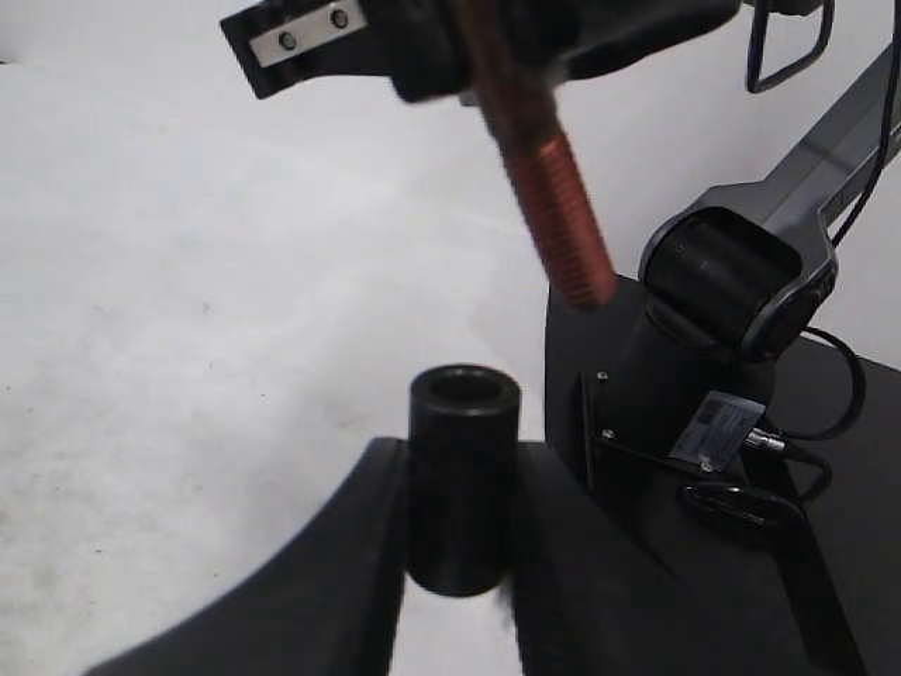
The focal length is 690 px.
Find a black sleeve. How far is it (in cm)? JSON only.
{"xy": [465, 478], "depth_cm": 10.5}
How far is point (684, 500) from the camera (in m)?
0.441
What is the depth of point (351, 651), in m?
0.066
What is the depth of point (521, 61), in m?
0.086
